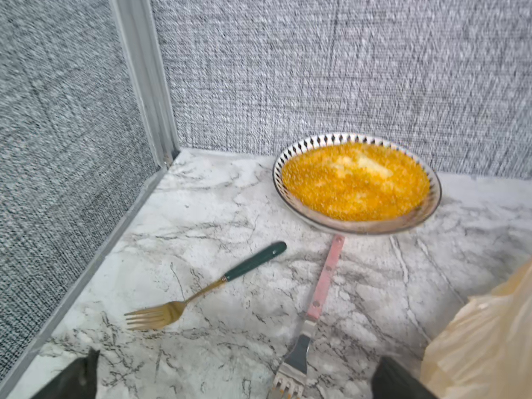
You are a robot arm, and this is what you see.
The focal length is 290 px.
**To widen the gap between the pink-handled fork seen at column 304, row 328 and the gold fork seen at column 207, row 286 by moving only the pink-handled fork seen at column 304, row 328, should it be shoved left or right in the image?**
Right

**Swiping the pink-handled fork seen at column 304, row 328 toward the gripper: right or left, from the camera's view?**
Left

